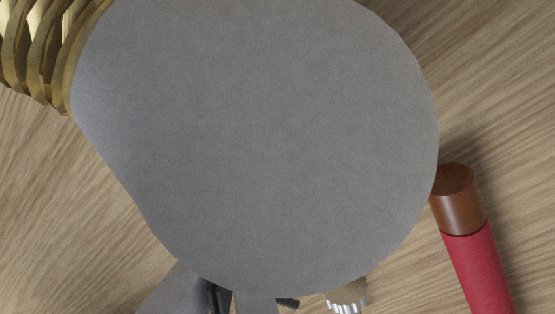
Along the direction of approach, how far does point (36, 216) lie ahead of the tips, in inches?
0.8 in

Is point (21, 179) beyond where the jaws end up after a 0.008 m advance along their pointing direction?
Yep

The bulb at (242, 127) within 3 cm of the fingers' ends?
Nope

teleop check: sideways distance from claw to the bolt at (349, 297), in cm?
3.5 cm to the right

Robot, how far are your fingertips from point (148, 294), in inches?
2.9 in

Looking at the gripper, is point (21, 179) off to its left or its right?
Left

